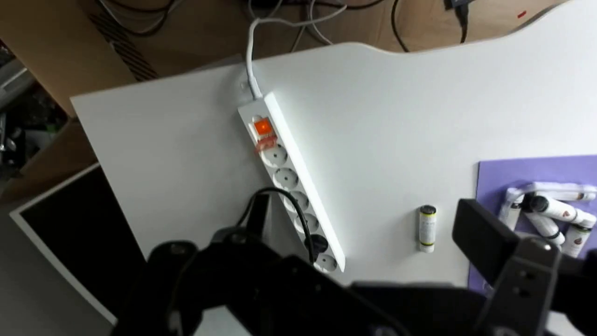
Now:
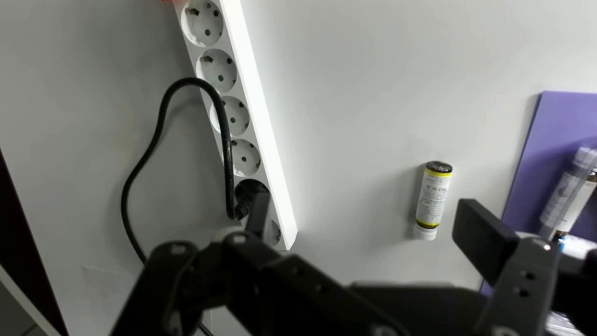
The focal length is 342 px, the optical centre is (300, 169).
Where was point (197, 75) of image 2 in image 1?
[275, 184]
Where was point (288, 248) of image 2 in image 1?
[342, 270]
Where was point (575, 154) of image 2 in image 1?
[505, 193]
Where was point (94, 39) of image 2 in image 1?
[196, 161]
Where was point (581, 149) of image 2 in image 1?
[508, 190]
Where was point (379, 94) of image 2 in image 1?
[384, 173]
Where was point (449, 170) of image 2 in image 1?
[434, 211]
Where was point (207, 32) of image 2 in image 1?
[275, 155]
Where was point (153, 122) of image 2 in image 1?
[240, 204]
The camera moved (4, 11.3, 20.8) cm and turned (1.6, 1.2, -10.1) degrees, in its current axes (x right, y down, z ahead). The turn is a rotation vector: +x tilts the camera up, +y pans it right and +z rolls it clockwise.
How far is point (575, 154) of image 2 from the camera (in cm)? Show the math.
Match in image 1: (505, 193)
Lens distortion: small
With the camera's turn undone = (505, 193) rotated by (-1.6, -1.2, 10.1) degrees = (488, 237)
Parallax in x = 488 - 575 = -87 px
Pixels from centre = 488 - 300 = 188 px
Depth = (focal length * move right - pixels from centre * move ahead) / parallax = (342 * 4 - 188 * 20.8) / (-87) = (1368 - 3910.4) / (-87) = -2542.4 / (-87) = 29.2 cm
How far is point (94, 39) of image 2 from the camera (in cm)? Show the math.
Match in image 1: (196, 161)
Lens distortion: small
With the camera's turn undone = (196, 161) rotated by (-1.6, -1.2, 10.1) degrees = (190, 152)
Parallax in y = 152 - 39 = 113 px
Pixels from centre = 152 - 169 = -17 px
Depth = (focal length * move down - pixels from centre * move ahead) / parallax = (342 * 11.3 - (-17) * 20.8) / 113 = (3864.6 - (-353.6)) / 113 = 4218.2 / 113 = 37.3 cm
